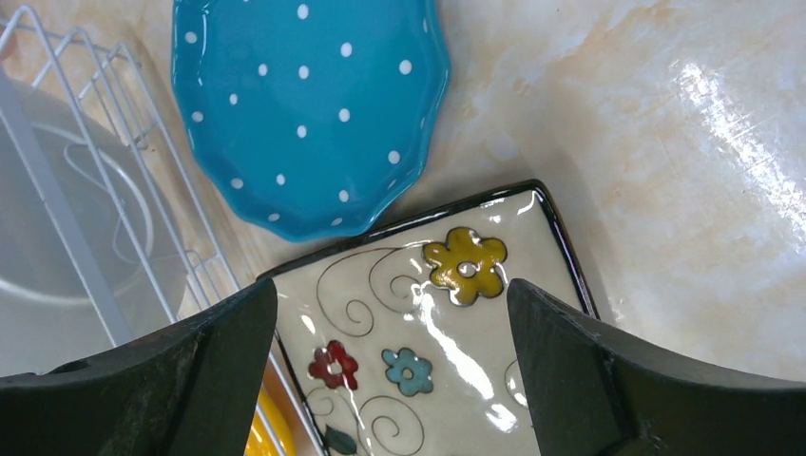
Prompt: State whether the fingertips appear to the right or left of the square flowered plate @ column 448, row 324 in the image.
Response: left

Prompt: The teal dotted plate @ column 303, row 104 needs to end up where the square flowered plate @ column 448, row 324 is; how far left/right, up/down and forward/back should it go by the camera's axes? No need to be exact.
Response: right by 88mm, then down by 133mm, then back by 9mm

